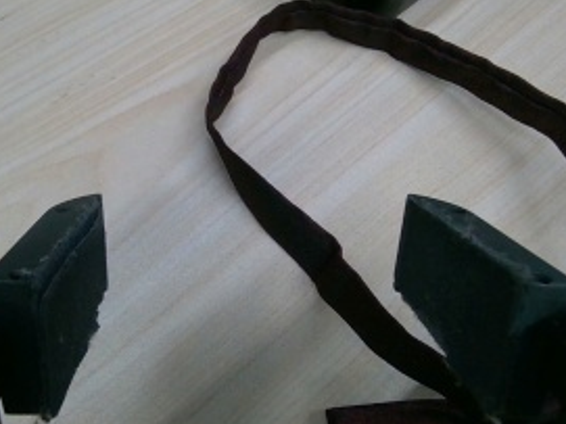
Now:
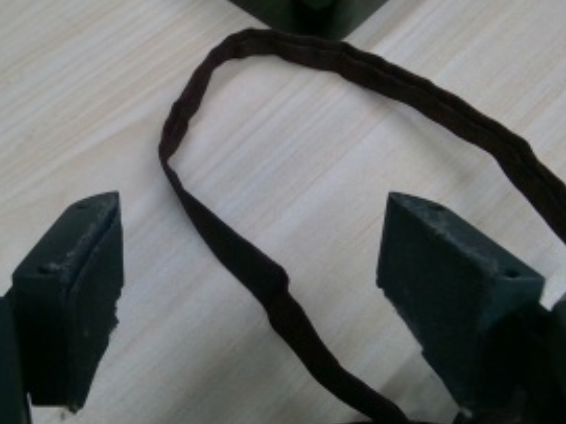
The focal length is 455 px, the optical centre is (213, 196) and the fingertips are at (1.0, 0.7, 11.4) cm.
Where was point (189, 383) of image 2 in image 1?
[229, 352]
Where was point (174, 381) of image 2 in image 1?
[214, 349]
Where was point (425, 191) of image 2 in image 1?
[475, 172]
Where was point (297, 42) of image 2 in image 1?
[348, 17]
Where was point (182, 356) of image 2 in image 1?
[223, 323]
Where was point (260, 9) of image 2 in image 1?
out of view
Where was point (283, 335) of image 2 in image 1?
[333, 305]
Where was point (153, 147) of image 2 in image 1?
[197, 110]
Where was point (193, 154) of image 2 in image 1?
[237, 121]
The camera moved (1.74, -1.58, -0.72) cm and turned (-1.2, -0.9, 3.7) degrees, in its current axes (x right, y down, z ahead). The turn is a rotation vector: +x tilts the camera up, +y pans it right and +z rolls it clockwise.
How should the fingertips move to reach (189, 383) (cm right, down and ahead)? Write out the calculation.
In image 1: (229, 352)
Lens distortion: small
Corrected for the turn = (229, 352) rotated by (1.2, 0.9, -3.7) degrees = (246, 340)
Shift in x = 246 - 189 = 57 px
Pixels from centre = 246 - 213 = 33 px
Depth = (focal length * move right - pixels from centre * move ahead) / shift = (455 * 1.74 - 33 * (-0.72)) / 57 = (791.7 - (-23.76)) / 57 = 815.46 / 57 = 14.3 cm
Right of the camera = (x - centre x) * depth / focal length = (189 - 213) * 14.3 / 455 = -0.8 cm
Down from the camera = (y - centre y) * depth / focal length = (383 - 196) * 14.3 / 455 = 5.9 cm
Offset = (right, down, depth) - fingertips = (-0.8, 5.9, 14.3) - (1.0, 0.7, 11.4) = (-1.8, 5.2, 2.9) cm
Is that point where the fingertips would close? no
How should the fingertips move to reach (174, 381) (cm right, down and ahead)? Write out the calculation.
In image 1: (214, 349)
Lens distortion: small
Corrected for the turn = (214, 349) rotated by (1.2, 0.9, -3.7) degrees = (231, 338)
Shift in x = 231 - 174 = 57 px
Pixels from centre = 231 - 213 = 18 px
Depth = (focal length * move right - pixels from centre * move ahead) / shift = (455 * 1.74 - 18 * (-0.72)) / 57 = (791.7 - (-12.96)) / 57 = 804.66 / 57 = 14.1 cm
Right of the camera = (x - centre x) * depth / focal length = (174 - 213) * 14.1 / 455 = -1.2 cm
Down from the camera = (y - centre y) * depth / focal length = (381 - 196) * 14.1 / 455 = 5.7 cm
Offset = (right, down, depth) - fingertips = (-1.2, 5.7, 14.1) - (1.0, 0.7, 11.4) = (-2.2, 5.0, 2.7) cm
Is that point where the fingertips would close? no
